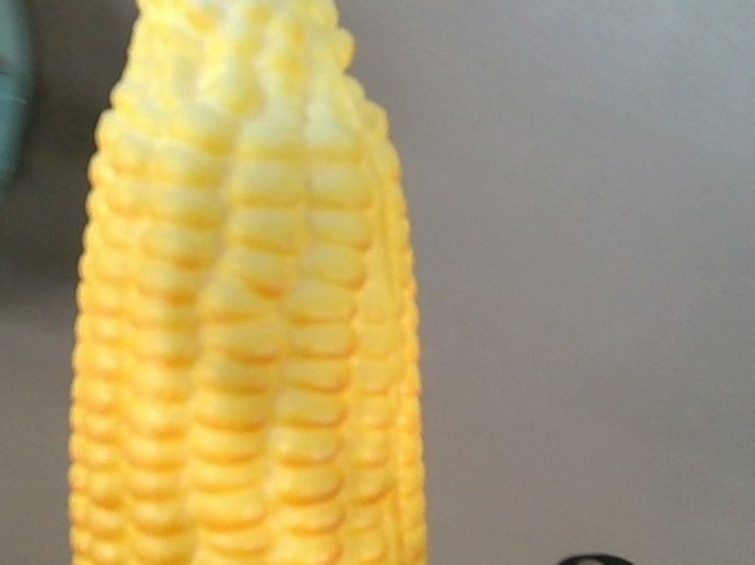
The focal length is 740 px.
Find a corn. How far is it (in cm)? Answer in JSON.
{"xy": [248, 467], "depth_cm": 9.4}
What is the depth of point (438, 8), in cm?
38.6
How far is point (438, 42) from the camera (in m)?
0.392
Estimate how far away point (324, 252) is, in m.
0.095
